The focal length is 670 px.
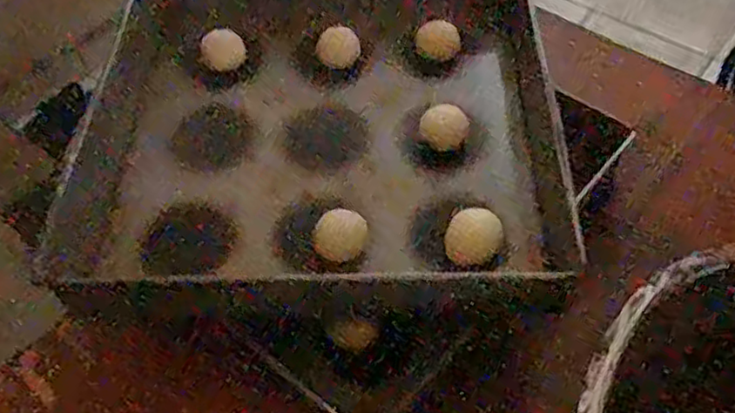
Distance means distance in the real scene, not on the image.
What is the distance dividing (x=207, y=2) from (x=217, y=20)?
0.069ft

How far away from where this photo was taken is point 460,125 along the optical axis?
645mm

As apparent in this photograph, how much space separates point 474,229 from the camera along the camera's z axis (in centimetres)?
57.7

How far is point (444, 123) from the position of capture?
0.645 meters

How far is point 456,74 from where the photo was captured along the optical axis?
0.715 m

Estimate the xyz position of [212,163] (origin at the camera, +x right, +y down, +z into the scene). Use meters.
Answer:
(-0.144, -0.040, 0.622)

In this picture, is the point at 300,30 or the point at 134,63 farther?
the point at 300,30

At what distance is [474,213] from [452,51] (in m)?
0.221

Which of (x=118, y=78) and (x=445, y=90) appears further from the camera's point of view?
(x=445, y=90)

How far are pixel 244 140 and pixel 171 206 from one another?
4.05 inches

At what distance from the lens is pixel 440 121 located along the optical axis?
645mm

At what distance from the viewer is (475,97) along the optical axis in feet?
2.325

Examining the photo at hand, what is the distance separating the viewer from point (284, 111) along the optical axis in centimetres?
67.8

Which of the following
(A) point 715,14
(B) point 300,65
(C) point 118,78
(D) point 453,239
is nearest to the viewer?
(D) point 453,239

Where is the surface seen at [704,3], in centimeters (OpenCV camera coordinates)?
(103.6, -62.4, 205.1)

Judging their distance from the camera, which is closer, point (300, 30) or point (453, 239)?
point (453, 239)

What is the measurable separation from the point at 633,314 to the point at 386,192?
253 mm

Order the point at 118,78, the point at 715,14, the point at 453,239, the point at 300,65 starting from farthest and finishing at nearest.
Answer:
the point at 715,14 → the point at 300,65 → the point at 118,78 → the point at 453,239

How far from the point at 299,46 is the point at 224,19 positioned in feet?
0.271

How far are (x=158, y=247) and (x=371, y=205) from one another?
0.195 m

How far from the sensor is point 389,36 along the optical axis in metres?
0.722

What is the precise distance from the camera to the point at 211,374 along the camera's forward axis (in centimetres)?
51.1

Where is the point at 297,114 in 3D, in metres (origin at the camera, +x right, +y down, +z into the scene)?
(-0.071, -0.093, 0.678)
